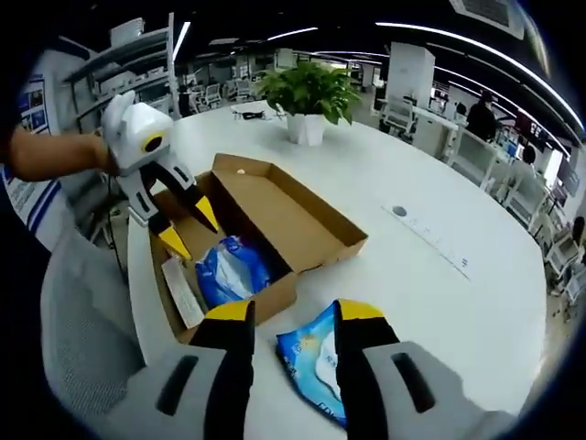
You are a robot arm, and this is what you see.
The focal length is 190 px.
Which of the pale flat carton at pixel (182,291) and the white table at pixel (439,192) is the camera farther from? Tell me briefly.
Probably the white table.
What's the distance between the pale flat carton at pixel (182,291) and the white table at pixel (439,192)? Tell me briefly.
Somewhere around 71.5 centimeters.
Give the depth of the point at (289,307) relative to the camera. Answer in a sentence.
It's roughly 26.4 centimeters from the lens.
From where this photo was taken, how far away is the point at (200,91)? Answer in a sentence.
The camera is 433.8 centimeters from the point at (200,91).
